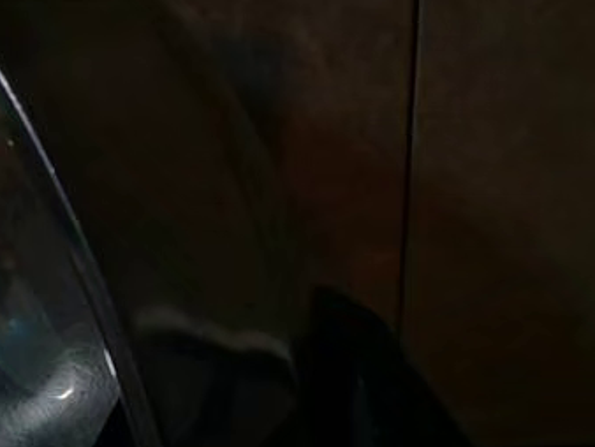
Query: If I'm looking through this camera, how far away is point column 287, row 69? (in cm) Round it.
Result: about 20 cm
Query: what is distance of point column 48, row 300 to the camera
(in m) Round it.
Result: about 0.13 m
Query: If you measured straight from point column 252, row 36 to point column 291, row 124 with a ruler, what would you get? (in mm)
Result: about 34 mm
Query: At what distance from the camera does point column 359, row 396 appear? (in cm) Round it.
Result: about 8 cm
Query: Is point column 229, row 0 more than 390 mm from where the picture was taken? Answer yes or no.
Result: no
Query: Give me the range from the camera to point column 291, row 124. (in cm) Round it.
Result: about 22 cm
